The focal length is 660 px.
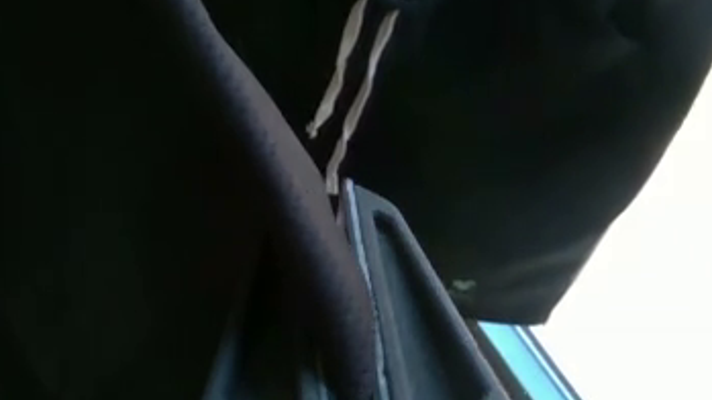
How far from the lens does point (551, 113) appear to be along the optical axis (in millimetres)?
547

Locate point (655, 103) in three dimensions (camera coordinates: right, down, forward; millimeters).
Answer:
(238, -77, 561)

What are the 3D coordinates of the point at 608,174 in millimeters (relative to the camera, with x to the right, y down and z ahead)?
(211, -20, 580)

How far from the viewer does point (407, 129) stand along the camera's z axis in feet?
1.865

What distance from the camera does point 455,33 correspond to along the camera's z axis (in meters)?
0.510

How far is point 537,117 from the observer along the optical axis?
550 millimetres

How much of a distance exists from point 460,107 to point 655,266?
0.937 meters

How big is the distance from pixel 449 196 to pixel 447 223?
0.096ft

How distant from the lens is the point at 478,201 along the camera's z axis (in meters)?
0.602

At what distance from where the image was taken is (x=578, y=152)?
567mm

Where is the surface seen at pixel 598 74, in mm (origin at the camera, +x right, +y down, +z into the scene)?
(185, -96, 535)

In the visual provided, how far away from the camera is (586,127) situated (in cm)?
55.8

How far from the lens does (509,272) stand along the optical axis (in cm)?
62.6

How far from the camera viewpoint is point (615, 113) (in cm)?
55.7

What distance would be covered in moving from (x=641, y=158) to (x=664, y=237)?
0.803 metres
